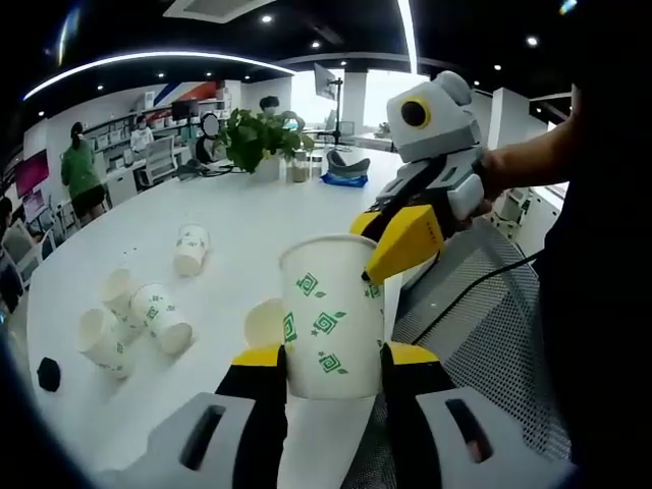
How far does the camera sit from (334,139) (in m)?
2.075

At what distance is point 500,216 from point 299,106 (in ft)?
17.652

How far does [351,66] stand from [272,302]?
6.142 metres

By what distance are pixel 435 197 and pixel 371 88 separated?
5942 millimetres

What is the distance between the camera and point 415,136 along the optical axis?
0.157 meters

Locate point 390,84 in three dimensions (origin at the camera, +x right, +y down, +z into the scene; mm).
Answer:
(1518, -4068, 4201)

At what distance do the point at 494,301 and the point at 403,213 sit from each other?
0.534ft

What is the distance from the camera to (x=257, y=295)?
31.5 cm

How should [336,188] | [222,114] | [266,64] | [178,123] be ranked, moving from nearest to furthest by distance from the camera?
[336,188]
[178,123]
[266,64]
[222,114]

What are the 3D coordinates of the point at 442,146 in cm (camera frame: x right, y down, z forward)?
(9.2, -8.1, 14.7)

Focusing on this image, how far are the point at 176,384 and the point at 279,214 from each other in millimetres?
466

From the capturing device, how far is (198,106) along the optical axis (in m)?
2.904

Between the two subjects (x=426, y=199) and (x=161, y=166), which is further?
(x=161, y=166)

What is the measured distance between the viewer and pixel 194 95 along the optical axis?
12.481 feet

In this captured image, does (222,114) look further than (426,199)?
Yes

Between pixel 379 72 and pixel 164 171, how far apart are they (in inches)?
208.02

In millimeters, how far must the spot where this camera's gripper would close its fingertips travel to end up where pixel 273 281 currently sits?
240

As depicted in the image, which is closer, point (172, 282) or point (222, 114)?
point (172, 282)

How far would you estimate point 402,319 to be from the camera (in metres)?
0.303

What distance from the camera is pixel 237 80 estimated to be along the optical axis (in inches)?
185.51

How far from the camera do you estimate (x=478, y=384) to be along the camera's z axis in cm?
13.2

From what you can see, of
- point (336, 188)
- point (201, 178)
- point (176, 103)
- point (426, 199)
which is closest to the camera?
point (426, 199)

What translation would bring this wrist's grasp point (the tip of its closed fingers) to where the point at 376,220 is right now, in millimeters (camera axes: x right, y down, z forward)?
(32, -66, 14)

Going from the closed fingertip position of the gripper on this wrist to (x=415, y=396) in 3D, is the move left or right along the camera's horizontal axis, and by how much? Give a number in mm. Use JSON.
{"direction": "right", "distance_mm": 30}

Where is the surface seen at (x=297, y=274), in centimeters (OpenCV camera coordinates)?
(-1.7, 1.5, 10.9)

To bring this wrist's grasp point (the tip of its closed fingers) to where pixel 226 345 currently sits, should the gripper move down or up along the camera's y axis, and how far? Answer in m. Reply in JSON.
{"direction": "down", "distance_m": 0.081}

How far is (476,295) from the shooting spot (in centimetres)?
20.1
